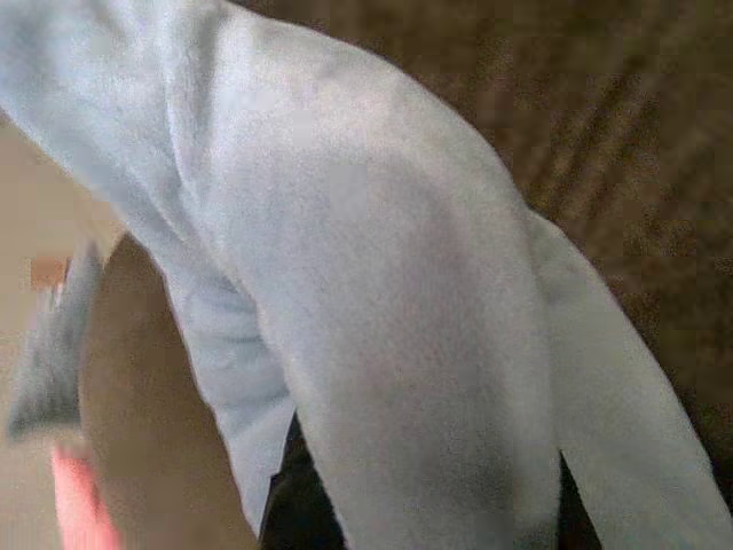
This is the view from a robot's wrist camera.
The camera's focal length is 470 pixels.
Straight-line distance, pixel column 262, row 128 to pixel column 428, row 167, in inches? about 1.1 inches
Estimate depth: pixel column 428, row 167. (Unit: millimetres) about 61 millimetres
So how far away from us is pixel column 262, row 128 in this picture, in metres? about 0.072 metres
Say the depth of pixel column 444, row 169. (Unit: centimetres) about 6.2 centimetres
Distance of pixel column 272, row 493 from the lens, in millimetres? about 64 millimetres
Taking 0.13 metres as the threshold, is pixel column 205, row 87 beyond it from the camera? no
